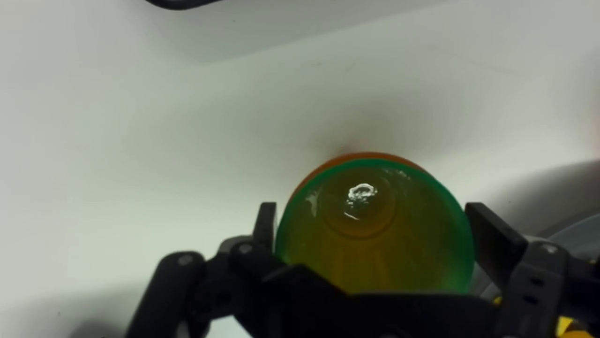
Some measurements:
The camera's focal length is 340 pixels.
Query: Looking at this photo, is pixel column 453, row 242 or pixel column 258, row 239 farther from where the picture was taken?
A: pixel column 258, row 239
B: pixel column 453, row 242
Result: B
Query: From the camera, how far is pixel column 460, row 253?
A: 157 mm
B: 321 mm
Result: A
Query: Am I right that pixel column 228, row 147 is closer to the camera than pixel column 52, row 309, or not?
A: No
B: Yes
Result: B
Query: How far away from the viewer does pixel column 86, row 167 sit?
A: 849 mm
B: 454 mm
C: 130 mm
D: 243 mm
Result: D
